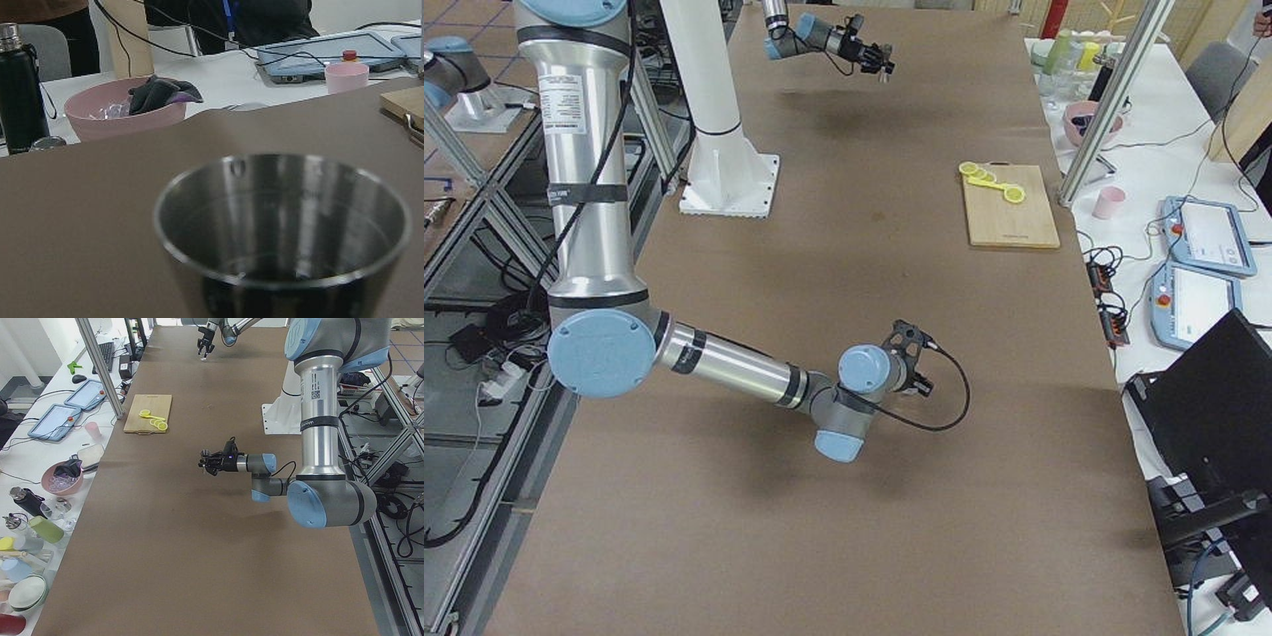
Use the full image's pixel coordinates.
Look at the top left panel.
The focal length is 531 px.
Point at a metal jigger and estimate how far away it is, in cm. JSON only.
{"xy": [284, 245], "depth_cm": 12.4}
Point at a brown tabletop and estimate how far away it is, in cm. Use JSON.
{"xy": [34, 240], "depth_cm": 47.7}
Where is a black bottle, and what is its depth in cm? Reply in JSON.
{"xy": [12, 86], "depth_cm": 83.4}
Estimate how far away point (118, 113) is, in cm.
85.8
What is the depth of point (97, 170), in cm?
59.8
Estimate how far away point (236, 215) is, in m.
0.121
